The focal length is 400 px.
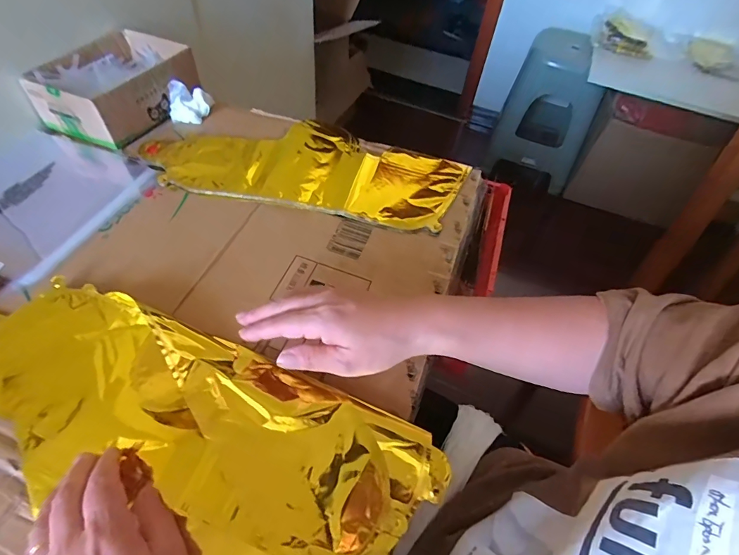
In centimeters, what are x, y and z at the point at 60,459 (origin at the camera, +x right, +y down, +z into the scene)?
(-23.6, 13.9, 30.9)

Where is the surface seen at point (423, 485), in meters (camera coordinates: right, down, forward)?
(0.043, 0.166, 0.322)

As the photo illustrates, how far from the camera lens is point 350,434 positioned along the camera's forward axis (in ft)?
1.10

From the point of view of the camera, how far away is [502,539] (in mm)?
349

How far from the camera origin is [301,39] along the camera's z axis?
1.33 m

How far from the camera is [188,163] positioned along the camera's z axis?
53.2 cm

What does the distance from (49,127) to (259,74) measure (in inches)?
37.04

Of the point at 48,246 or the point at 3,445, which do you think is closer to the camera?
the point at 3,445

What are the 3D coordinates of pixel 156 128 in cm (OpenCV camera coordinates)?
(-30.7, -21.5, 58.4)

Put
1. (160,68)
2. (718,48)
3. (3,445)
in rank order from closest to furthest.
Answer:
1. (3,445)
2. (160,68)
3. (718,48)

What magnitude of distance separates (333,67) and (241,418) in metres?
1.83

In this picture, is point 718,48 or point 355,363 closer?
point 355,363

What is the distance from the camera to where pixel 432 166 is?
0.58m

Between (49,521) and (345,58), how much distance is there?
1.87 metres

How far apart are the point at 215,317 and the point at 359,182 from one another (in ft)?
0.81

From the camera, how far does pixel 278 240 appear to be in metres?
0.46

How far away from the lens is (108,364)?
0.36 meters

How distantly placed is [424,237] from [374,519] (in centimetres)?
30.4

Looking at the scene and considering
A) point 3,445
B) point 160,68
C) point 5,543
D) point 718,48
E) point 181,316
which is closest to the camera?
point 5,543

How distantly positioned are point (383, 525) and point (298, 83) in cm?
142.2

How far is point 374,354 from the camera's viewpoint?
0.31 m

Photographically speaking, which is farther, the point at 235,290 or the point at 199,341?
the point at 235,290

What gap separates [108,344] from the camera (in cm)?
36.6
